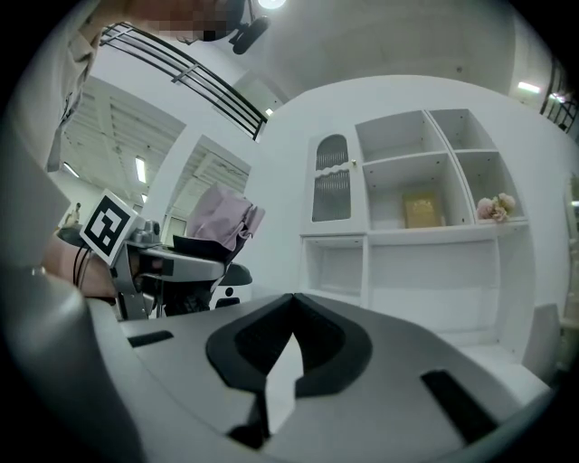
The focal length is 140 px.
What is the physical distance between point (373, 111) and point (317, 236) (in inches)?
45.98

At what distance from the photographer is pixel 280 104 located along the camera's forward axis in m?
2.82

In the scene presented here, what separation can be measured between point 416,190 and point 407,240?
303 millimetres

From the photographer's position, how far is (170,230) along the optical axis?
448.4 cm

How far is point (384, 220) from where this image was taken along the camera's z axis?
0.63m

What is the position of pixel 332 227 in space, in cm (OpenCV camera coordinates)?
(16.0, -0.7, 53.7)

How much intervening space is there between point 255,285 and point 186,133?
1709 millimetres

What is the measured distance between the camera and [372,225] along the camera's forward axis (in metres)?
0.66

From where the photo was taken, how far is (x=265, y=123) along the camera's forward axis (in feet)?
7.37

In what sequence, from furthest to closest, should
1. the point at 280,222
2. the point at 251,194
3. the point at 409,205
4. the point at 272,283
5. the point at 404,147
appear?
the point at 251,194 > the point at 280,222 > the point at 272,283 > the point at 404,147 > the point at 409,205

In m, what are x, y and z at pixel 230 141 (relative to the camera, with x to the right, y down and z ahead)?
(-0.807, -1.134, 1.503)

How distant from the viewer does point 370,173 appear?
1.864 feet

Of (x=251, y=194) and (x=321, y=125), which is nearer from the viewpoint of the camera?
(x=321, y=125)

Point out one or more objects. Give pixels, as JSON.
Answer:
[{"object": "umbrella", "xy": [223, 217]}]

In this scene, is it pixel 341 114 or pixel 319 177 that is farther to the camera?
pixel 341 114

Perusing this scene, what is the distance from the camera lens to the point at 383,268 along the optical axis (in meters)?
0.59

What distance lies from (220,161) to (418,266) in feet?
8.71

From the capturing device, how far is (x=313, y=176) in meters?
0.68
